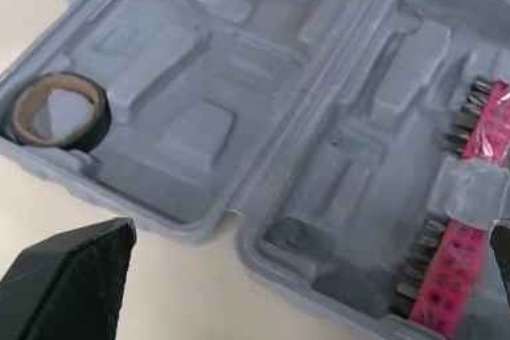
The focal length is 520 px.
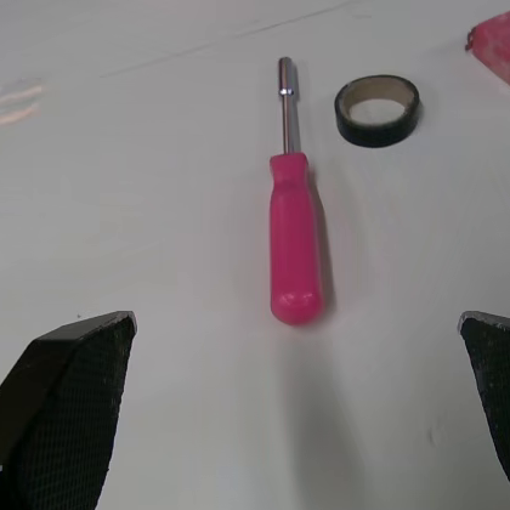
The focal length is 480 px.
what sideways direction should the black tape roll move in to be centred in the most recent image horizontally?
left
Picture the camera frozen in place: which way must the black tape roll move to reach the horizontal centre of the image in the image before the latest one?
right
